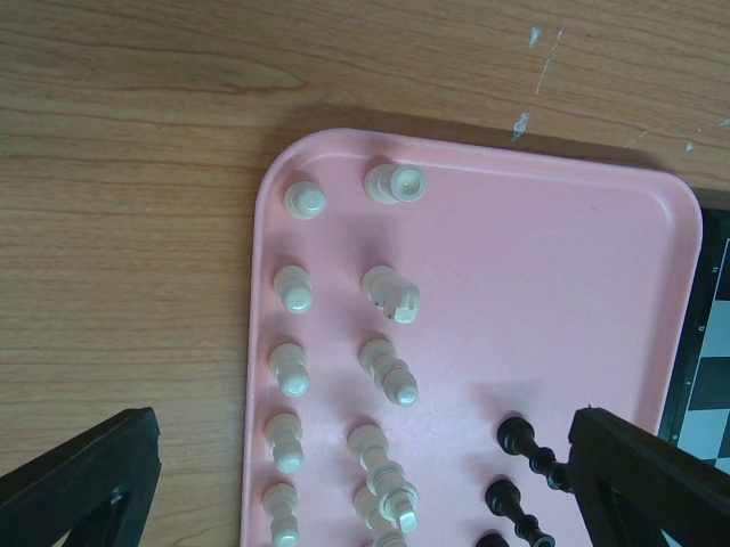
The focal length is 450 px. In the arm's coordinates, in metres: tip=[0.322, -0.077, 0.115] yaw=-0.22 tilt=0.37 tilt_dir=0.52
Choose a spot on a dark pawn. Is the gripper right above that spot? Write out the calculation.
Dark pawn: at (503, 498)
Where the gripper would land: (299, 313)
Gap right in the image ≈ 0.102 m
Gap up in the image ≈ -0.105 m
Image right, in the arm's axes = (cos(yaw), sin(yaw)) = (cos(-0.22), sin(-0.22)) = (0.976, -0.218)
Image up, in the arm's axes = (-sin(yaw), cos(yaw)) = (0.218, 0.976)
Move = gap right · image right + gap up · image up = 0.102 · (0.976, -0.218) + (-0.105) · (0.218, 0.976) = (0.077, -0.125) m
Target = tip + move = (0.322, -0.077) + (0.077, -0.125) = (0.399, -0.202) m
Distance to move = √(0.077² + (-0.125)²) = 0.147 m
Lined up (within 0.02 m)? 0.147 ≥ 0.02, so no
